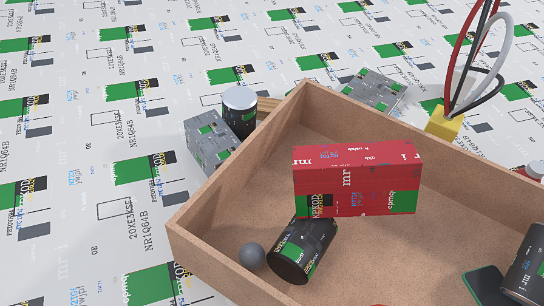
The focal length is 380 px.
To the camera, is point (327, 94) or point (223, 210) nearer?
point (223, 210)

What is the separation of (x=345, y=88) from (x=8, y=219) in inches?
28.02

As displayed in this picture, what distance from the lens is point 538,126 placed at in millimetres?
898

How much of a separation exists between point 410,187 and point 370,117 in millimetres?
203

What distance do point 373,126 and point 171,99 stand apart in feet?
1.459

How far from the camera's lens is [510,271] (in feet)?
1.940

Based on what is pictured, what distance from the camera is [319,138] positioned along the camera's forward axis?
81.6 cm

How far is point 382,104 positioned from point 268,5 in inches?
20.08

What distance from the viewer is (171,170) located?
2.411 ft

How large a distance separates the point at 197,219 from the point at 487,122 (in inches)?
27.76

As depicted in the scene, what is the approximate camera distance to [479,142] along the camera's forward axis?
0.848 m

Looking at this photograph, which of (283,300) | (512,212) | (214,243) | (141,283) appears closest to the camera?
(283,300)

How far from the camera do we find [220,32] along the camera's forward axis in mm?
1044

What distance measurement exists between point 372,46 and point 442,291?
0.678 meters

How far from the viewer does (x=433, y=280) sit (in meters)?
0.630

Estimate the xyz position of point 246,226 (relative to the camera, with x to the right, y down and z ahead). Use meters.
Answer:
(-0.044, 0.128, 0.667)

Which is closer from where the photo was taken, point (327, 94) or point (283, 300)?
point (283, 300)

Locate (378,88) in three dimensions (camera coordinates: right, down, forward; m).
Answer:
(0.251, -0.152, 0.906)

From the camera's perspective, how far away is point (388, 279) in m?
0.625

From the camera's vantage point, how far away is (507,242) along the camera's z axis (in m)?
0.687

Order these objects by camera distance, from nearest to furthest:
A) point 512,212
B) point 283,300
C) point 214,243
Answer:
point 283,300
point 214,243
point 512,212

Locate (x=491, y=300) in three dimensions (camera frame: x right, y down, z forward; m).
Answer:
(0.347, 0.234, 0.607)
